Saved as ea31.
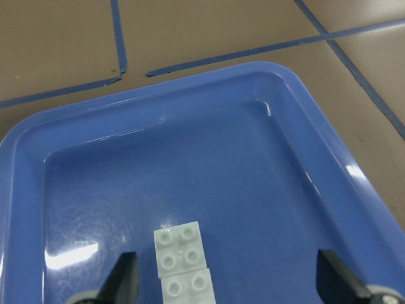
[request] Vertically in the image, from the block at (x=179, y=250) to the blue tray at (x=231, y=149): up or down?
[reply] up
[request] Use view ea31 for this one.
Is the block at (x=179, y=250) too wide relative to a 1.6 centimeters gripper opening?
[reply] Yes.
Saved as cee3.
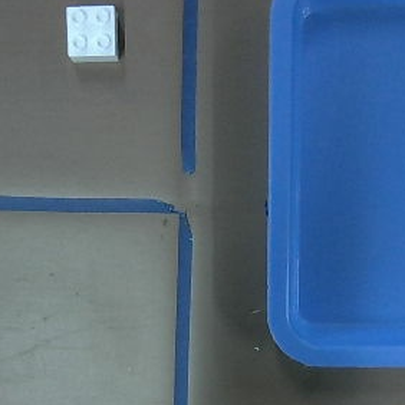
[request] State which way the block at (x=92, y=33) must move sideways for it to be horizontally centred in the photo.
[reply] right
